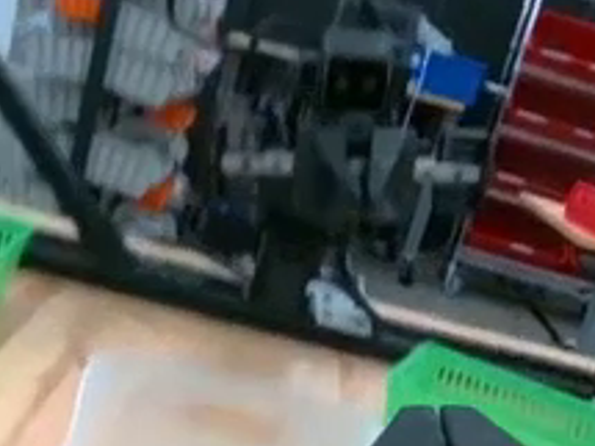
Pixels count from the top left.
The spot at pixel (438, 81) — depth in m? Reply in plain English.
It's about 4.07 m away.
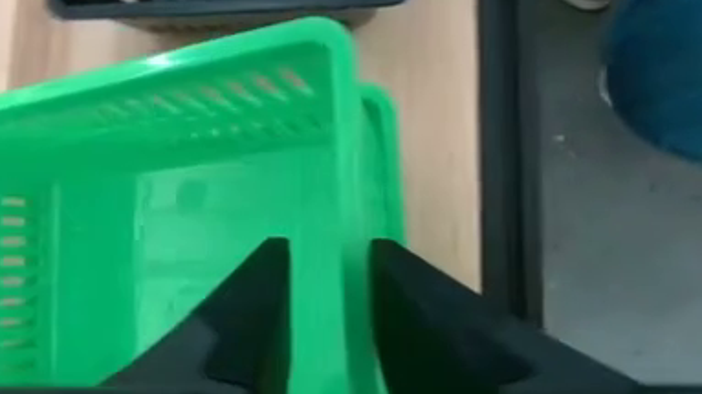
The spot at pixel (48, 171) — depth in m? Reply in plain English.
It's about 0.20 m away.
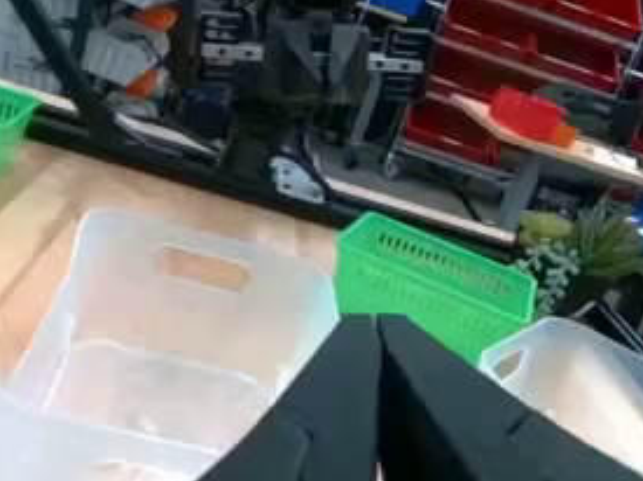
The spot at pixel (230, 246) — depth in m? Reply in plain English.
It's about 0.42 m away.
